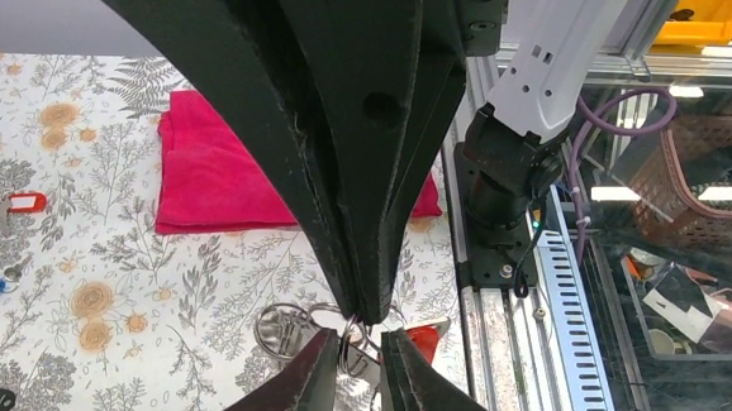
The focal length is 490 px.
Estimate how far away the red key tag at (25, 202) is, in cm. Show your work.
Physical size ≈ 4.0 cm
Opposite edges: (10, 202), (46, 202)
Apparent size = 46 - 10 = 36 px
Distance from the camera = focal length * physical size / apparent size = 490 * 4.0 / 36 = 54.4 cm
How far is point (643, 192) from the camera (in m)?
0.594
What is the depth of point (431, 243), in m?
0.539
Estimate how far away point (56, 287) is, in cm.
49.0
